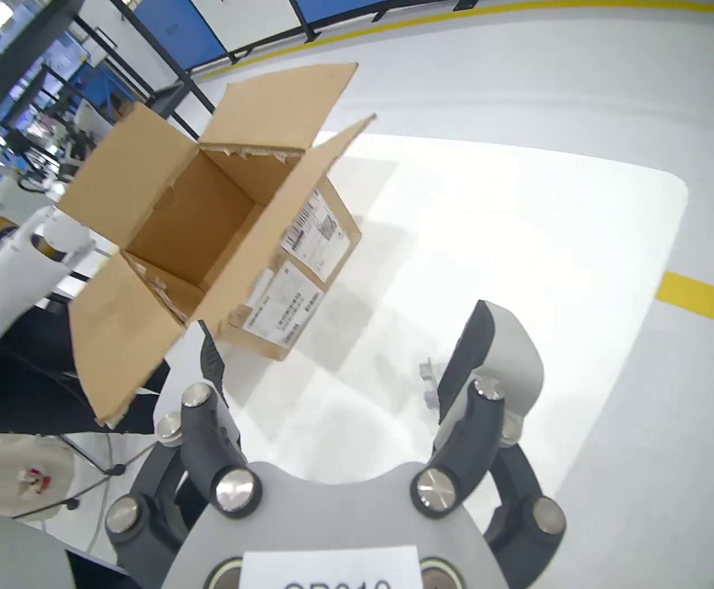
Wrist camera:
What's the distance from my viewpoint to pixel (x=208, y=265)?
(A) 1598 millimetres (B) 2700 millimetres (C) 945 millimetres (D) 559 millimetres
(D)
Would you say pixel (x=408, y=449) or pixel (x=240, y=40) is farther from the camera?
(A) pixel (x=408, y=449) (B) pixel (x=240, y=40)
(B)
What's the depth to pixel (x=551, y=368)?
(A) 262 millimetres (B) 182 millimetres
(A)
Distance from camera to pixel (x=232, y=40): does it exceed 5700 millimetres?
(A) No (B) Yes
(A)
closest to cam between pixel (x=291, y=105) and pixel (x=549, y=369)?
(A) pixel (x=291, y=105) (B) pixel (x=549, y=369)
(B)
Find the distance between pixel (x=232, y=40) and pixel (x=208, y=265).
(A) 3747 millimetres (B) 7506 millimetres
(A)
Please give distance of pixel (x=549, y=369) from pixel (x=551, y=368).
2 millimetres
